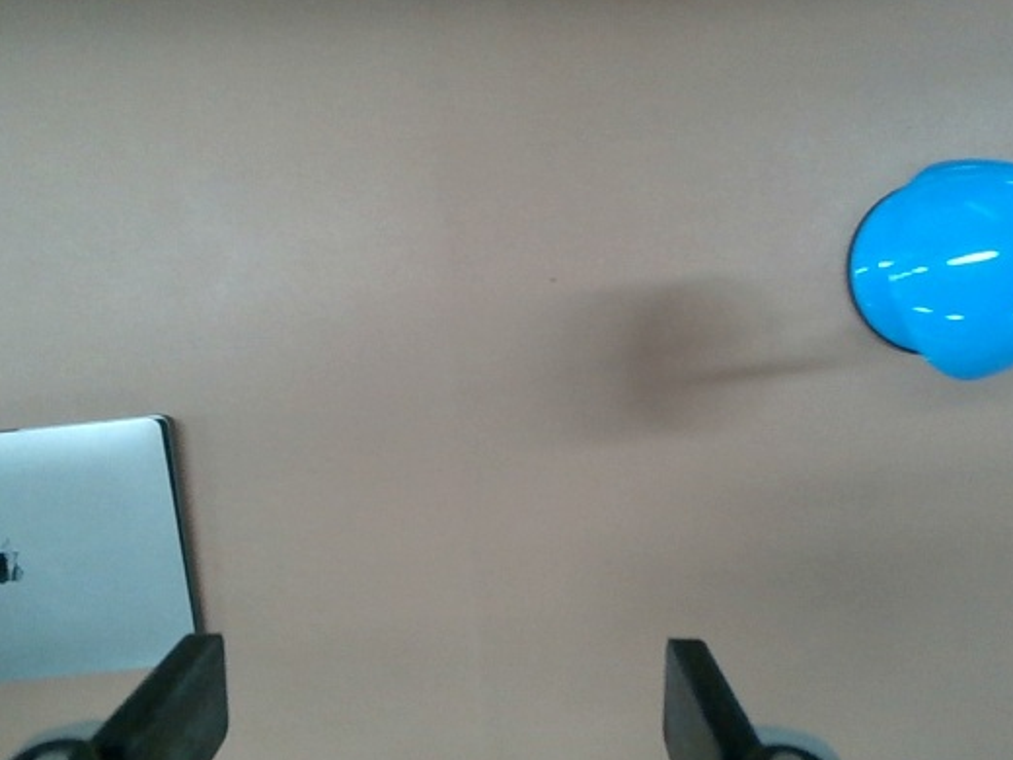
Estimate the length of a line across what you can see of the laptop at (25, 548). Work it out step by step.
Actual span ≈ 21.0 cm
Opposite edges: (14, 432), (38, 676)
Span in pixels = sqrt((38 - 14)^2 + (676 - 432)^2) = 245 px
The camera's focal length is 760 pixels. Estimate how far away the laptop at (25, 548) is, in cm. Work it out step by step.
Distance = focal length * actual span / span in pixels = 760 * 21.0 / 245 = 65.1 cm
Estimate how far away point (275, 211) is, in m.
0.612
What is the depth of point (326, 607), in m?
0.635
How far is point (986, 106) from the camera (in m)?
0.601
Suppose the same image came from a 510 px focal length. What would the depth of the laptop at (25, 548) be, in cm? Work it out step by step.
Distance = focal length * actual span / span in pixels = 510 * 21.0 / 245 = 43.7 cm
